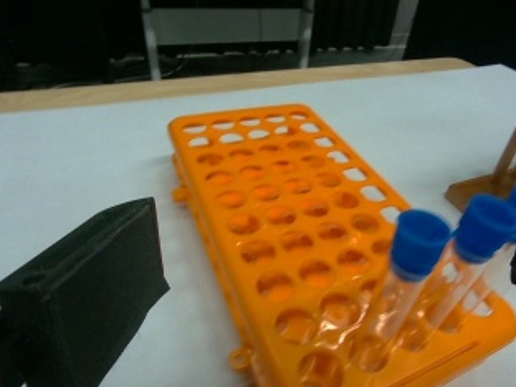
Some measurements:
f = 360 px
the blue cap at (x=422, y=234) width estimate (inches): 0.5
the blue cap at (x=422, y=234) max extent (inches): 0.8
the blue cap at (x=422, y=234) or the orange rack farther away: orange rack
